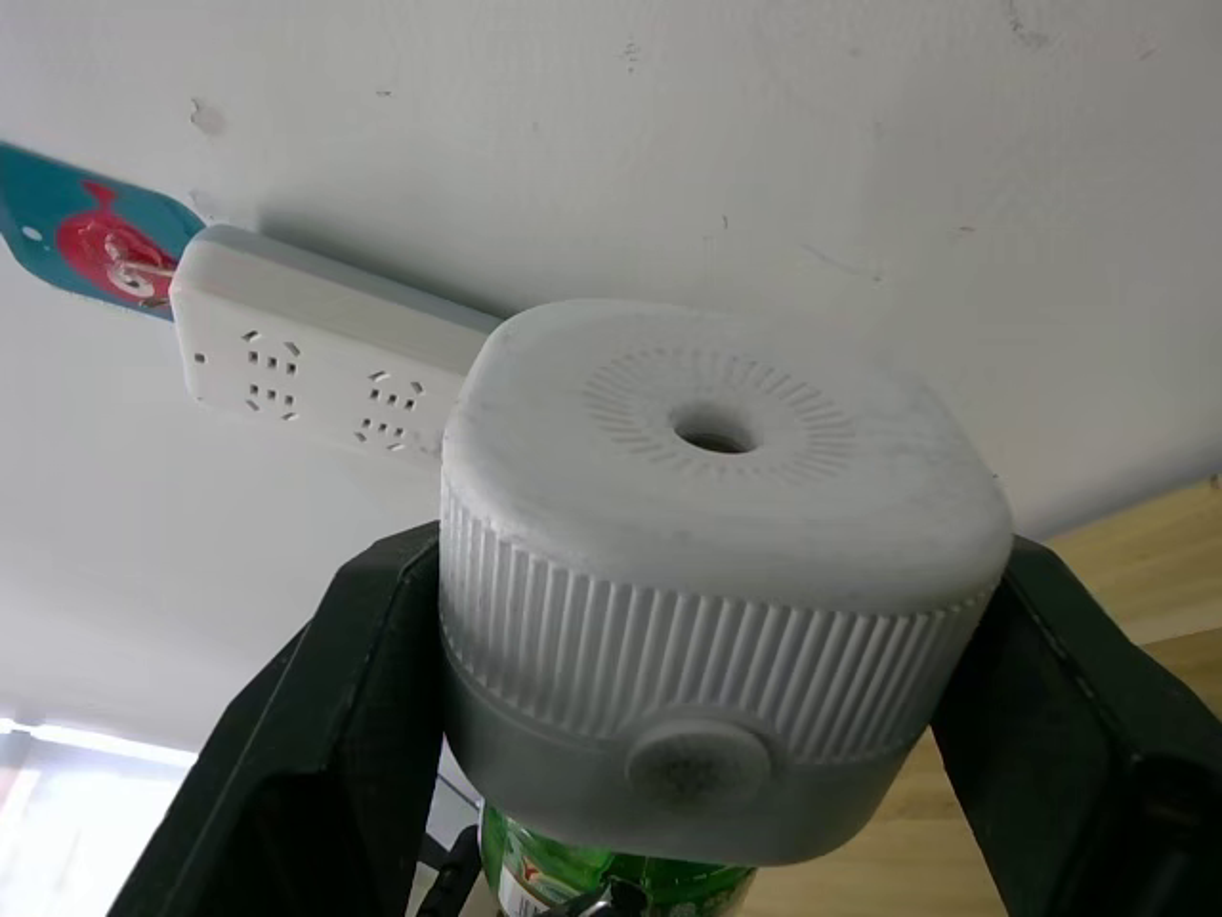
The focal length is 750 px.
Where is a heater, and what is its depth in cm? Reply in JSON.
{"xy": [716, 575], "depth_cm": 6.2}
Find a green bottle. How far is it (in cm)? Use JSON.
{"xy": [594, 883], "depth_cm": 9.0}
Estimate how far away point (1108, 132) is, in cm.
17.2
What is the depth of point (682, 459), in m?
0.072
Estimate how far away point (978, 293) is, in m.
0.220
